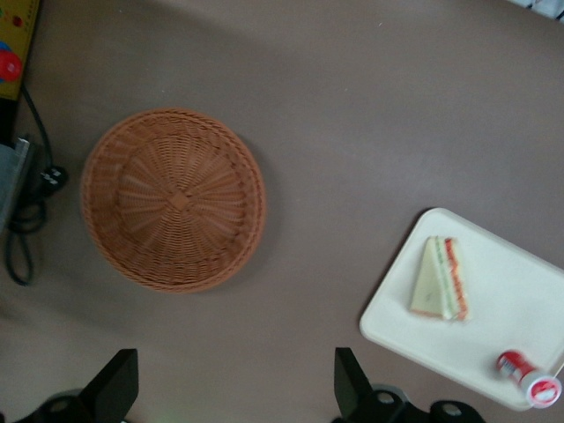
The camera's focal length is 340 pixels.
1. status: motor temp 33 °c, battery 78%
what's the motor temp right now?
33 °c
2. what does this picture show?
it's a view from above of a woven basket and a pale tray with a sandwich wedge and a red and white container on it, with black gripper fingers at the bottom.
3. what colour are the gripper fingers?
black
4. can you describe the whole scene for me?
a round woven basket sits empty on a plain greyish-brown surface, with a pale tray to the right holding a sandwich wedge and a small red and white container. on the left there's a black cable and part of a yellow panel with a red button. two black gripper fingers poke in at the bottom edge.
5. In this picture, how far from the camera is the round reddish-brown basket at (174, 198), in cm? A rough figure will do. Digits only.
57
6. How far is the cream tray at (515, 303) from where the picture was taken, in cm? A rough figure will do. Digits only.
61
